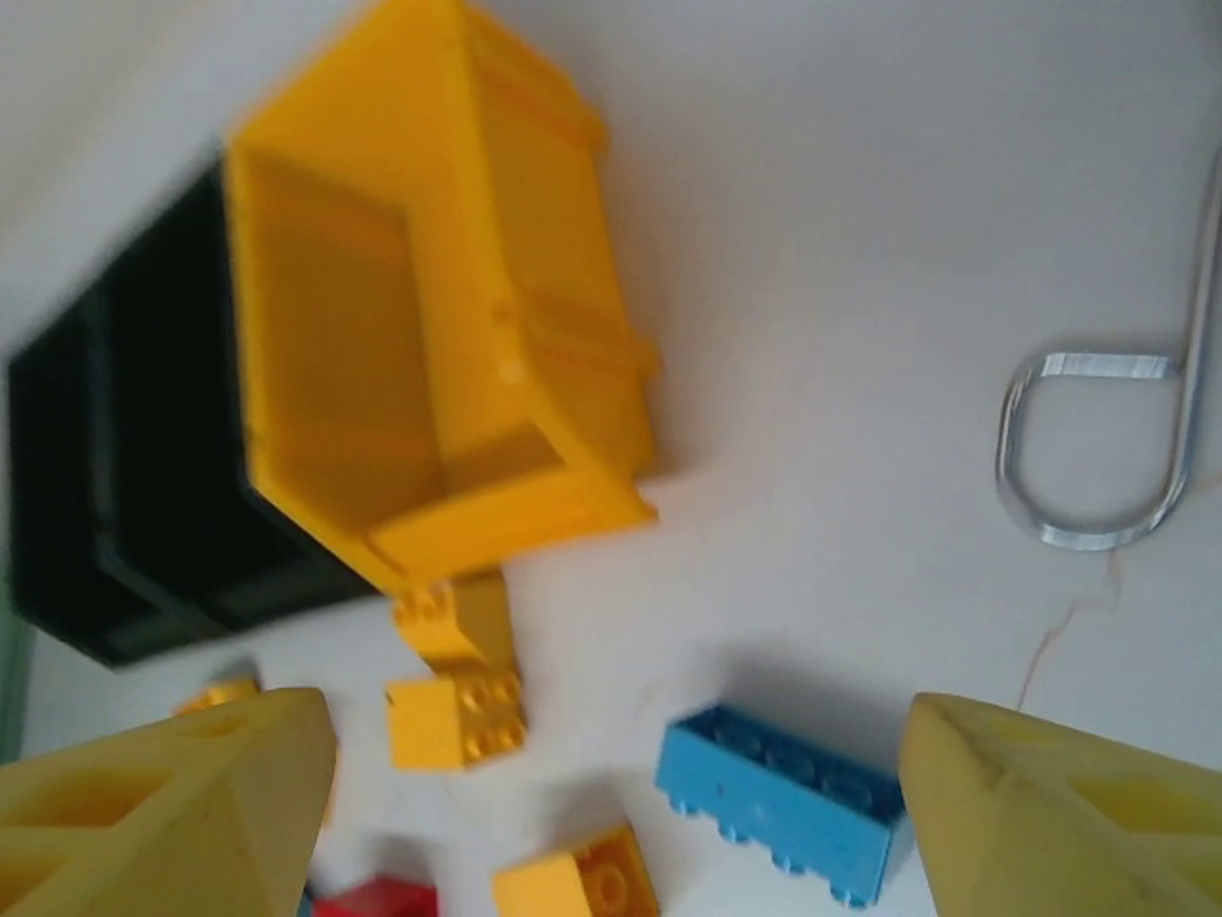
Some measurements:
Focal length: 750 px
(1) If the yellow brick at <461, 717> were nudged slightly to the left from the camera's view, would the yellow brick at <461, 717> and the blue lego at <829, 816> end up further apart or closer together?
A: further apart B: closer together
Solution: A: further apart
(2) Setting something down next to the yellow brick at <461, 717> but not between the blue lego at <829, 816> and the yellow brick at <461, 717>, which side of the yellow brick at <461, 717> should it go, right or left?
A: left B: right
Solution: A: left
